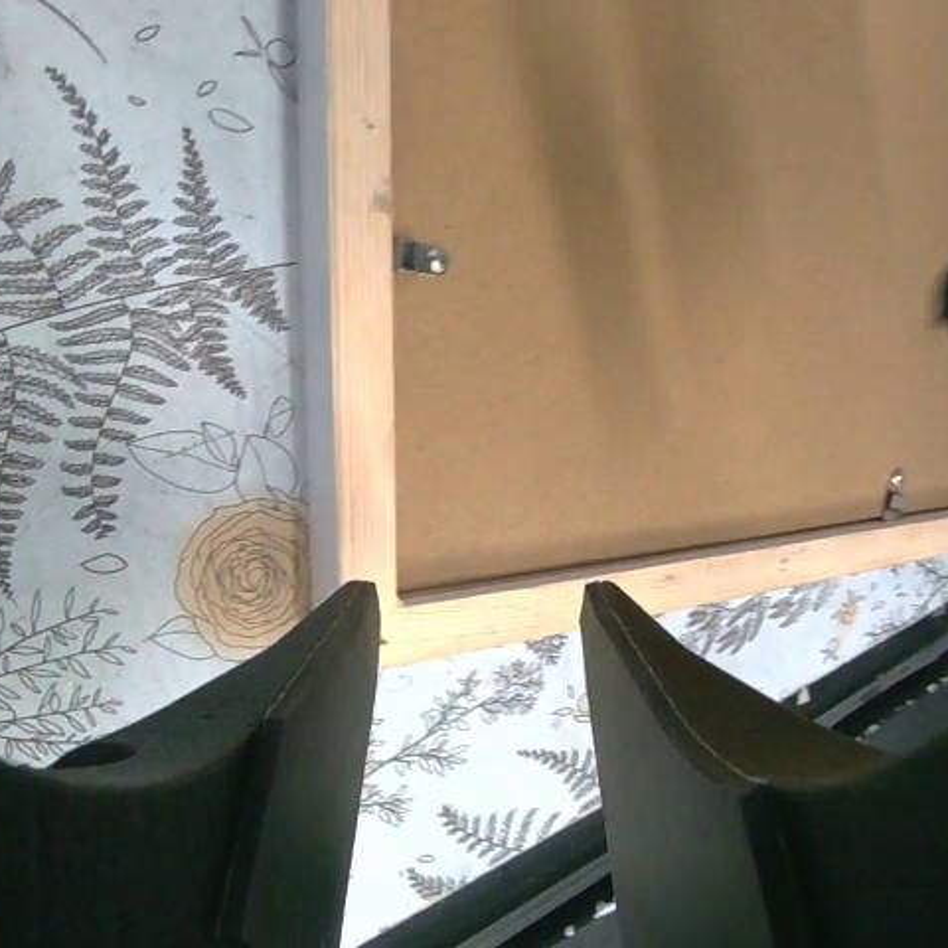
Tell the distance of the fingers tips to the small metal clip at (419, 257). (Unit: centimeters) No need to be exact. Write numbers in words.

Ten centimetres

